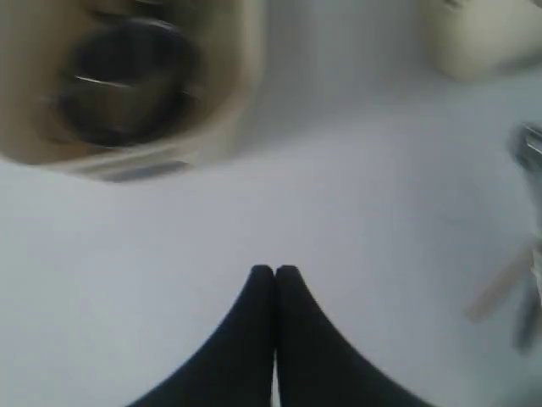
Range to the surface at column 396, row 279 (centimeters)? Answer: 39.6 centimeters.
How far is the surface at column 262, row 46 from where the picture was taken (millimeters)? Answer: 445 millimeters.
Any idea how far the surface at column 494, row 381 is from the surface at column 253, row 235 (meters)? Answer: 0.253 meters.
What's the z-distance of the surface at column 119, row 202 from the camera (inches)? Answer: 16.2 inches.
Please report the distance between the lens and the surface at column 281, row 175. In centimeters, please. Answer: 41.5 centimeters.
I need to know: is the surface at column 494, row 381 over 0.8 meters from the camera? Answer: No.
